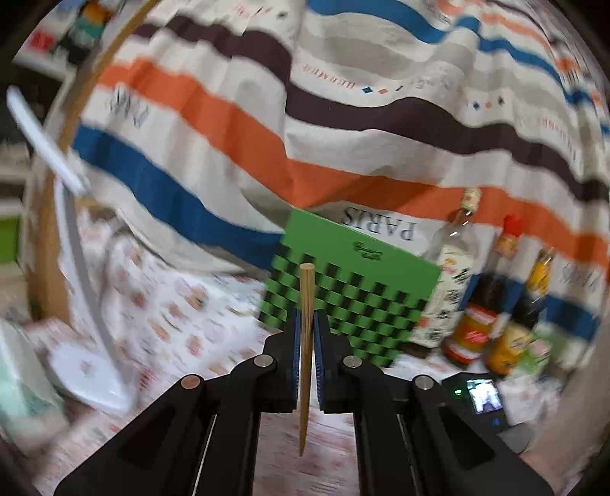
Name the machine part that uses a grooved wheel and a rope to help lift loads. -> A pulley
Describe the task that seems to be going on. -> The gripper is holding a thin wooden stick upright above a table, perhaps to move or place it.
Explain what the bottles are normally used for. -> They are used for holding and pouring liquids.
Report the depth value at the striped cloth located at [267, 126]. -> 267 mm.
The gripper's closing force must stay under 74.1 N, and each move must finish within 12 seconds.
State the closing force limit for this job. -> 74.1 N
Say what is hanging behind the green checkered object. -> A striped cloth
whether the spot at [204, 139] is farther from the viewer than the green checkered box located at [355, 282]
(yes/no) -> Yes.
